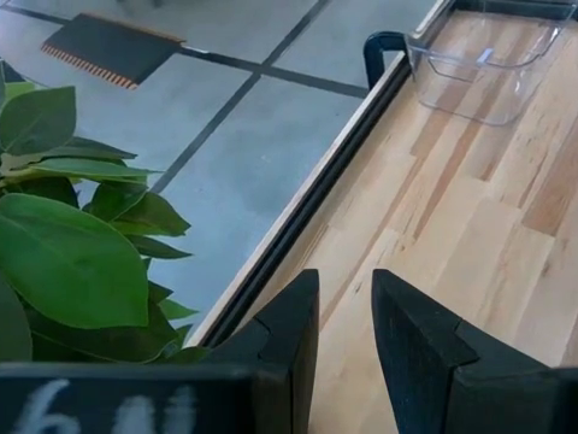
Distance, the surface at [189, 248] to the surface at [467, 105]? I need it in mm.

1380mm

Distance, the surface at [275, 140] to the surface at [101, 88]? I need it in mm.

1551mm

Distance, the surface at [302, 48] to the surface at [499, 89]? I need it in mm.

1882mm

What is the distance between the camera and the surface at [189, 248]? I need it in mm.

1712mm

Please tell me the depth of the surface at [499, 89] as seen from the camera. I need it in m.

0.550m

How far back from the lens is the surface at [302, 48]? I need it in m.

2.247m

